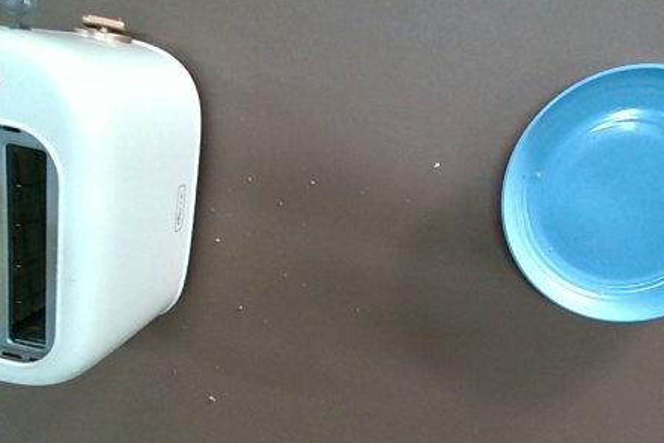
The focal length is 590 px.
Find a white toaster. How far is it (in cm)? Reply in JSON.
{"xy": [77, 121], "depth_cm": 32.5}
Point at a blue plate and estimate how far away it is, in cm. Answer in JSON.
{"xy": [636, 201], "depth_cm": 45.9}
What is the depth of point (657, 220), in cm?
46.2
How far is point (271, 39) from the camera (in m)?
0.46
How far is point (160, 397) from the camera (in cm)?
56.4
